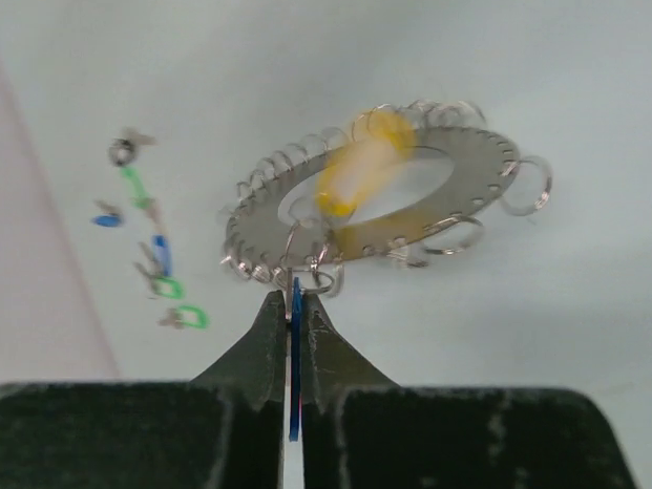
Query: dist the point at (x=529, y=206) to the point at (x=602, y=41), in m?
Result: Around 0.081 m
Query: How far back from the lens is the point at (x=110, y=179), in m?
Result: Around 0.515 m
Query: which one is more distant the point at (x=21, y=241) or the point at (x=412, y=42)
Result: The point at (x=21, y=241)
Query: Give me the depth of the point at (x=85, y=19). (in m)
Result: Around 0.453 m
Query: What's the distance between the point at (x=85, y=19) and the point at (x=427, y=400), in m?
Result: Around 0.550 m
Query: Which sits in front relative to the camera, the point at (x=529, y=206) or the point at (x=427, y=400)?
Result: The point at (x=427, y=400)
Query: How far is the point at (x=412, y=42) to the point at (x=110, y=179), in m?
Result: Around 0.399 m
